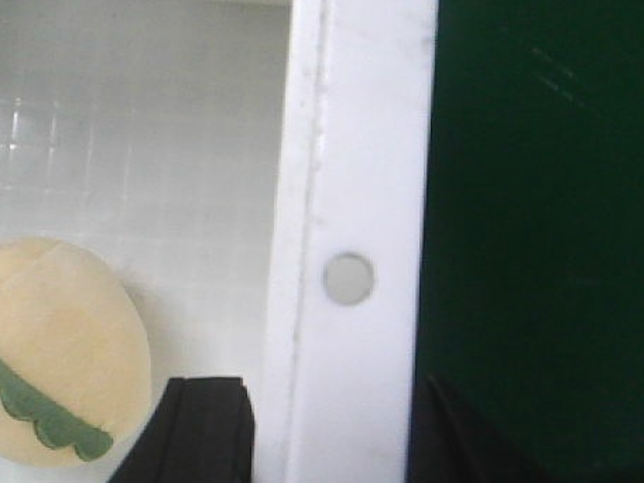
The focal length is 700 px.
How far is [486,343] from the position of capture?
327 mm

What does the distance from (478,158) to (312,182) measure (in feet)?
0.885

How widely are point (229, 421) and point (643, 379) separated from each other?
0.907 ft

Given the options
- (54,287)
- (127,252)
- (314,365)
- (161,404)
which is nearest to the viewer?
(314,365)

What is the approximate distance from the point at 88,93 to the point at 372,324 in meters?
0.261

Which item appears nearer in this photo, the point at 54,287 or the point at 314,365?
the point at 314,365

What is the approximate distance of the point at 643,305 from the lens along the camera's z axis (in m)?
0.328

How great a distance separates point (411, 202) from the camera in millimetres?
85

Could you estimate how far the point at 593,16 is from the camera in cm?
34.6

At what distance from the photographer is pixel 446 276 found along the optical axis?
332 mm

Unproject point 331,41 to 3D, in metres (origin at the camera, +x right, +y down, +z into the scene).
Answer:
(0.001, -0.025, 0.087)

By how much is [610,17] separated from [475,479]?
0.321m

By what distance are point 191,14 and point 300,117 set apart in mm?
246

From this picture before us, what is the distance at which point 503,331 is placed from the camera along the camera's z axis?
32.8cm

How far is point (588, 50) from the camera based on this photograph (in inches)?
13.56

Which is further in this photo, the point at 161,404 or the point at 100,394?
the point at 100,394

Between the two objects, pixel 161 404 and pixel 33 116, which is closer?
pixel 161 404

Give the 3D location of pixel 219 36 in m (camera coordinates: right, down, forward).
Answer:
(-0.046, -0.091, 0.310)

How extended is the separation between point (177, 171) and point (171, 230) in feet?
0.086

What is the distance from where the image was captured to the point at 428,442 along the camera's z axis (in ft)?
0.305

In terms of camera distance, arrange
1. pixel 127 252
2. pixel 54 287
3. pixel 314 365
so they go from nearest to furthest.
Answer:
pixel 314 365, pixel 54 287, pixel 127 252

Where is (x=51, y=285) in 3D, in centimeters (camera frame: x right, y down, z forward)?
(-9.2, 1.5, 23.7)

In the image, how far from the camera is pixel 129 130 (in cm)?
30.6
